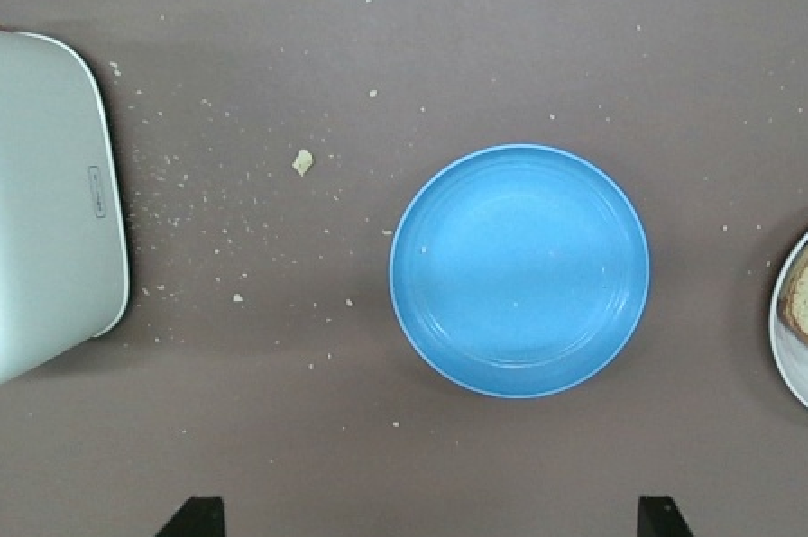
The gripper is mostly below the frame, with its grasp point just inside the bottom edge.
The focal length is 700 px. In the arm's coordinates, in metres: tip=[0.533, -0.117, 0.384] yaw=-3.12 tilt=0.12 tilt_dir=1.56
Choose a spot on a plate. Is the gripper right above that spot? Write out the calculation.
Plate: at (518, 262)
Going straight down, the gripper lands at: (466, 225)
Error right in the image: about 0.039 m
Error up in the image: about -0.031 m
Image right, in the arm's axes = (cos(yaw), sin(yaw)) = (cos(-3.12), sin(-3.12)) = (-1.000, -0.022)
Image up, in the arm's axes = (-sin(yaw), cos(yaw)) = (0.022, -1.000)
Move = error right * image right + error up * image up = 0.039 * (-1.000, -0.022) + (-0.031) * (0.022, -1.000) = (-0.040, 0.030) m
Target = tip + move = (0.533, -0.117) + (-0.040, 0.030) = (0.493, -0.087) m
Length of the move = sqrt((-0.040)^2 + 0.030^2) = 0.050 m
Lined up (within 0.02 m)? 0.050 >= 0.02, so no
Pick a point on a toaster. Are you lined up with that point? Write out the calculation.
Toaster: at (9, 222)
Going straight down, the gripper lands at: (466, 225)
Error right in the image: about -0.261 m
Error up in the image: about 0.033 m
Image right, in the arm's axes = (cos(yaw), sin(yaw)) = (cos(-3.12), sin(-3.12)) = (-1.000, -0.022)
Image up, in the arm's axes = (-sin(yaw), cos(yaw)) = (0.022, -1.000)
Move = error right * image right + error up * image up = -0.261 * (-1.000, -0.022) + 0.033 * (0.022, -1.000) = (0.262, -0.027) m
Target = tip + move = (0.533, -0.117) + (0.262, -0.027) = (0.795, -0.144) m
Length of the move = sqrt(0.262^2 + (-0.027)^2) = 0.263 m
Lined up (within 0.02 m)? 0.263 >= 0.02, so no
